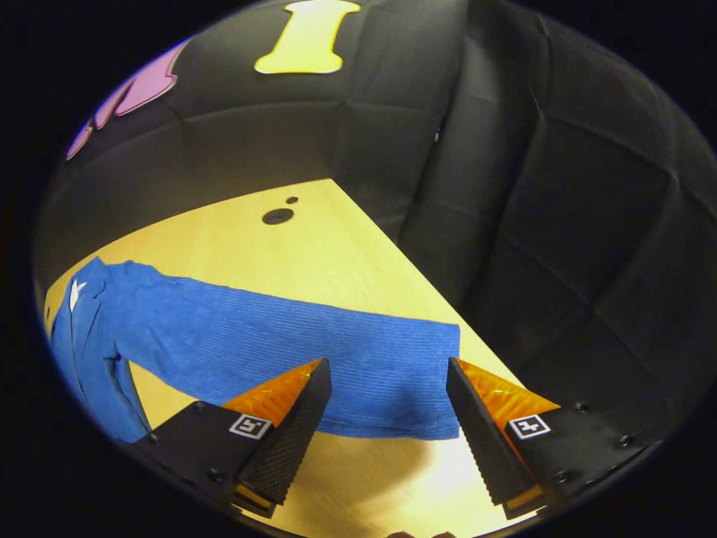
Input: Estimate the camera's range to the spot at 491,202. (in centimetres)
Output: 45.0 centimetres from the camera.
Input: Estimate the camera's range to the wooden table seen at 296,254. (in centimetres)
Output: 27.4 centimetres from the camera.
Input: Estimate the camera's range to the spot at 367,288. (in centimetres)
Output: 22.7 centimetres from the camera.
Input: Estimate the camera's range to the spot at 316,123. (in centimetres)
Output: 39.3 centimetres from the camera.
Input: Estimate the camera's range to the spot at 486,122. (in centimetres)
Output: 36.9 centimetres from the camera.
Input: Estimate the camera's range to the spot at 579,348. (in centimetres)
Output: 29.5 centimetres from the camera.
